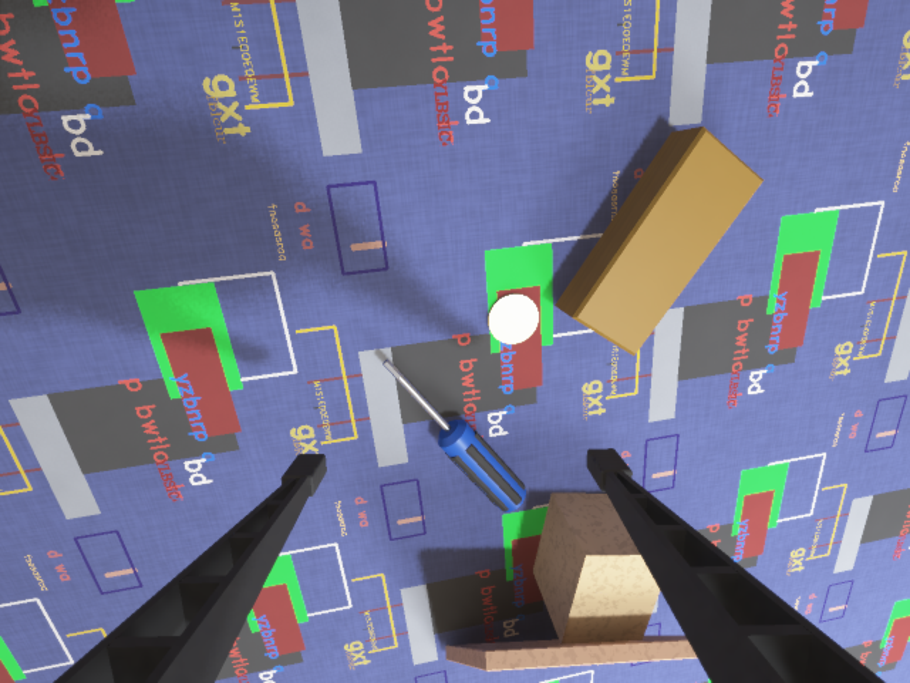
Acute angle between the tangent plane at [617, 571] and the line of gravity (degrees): 90
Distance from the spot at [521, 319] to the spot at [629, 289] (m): 0.050
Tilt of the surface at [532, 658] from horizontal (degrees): 52
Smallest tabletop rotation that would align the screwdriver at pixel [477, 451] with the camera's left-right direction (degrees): 53
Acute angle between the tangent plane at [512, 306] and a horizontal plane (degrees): 0
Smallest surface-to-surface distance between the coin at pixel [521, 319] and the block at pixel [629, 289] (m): 0.009
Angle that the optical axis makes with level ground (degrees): 69
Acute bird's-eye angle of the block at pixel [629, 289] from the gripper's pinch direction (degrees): 57
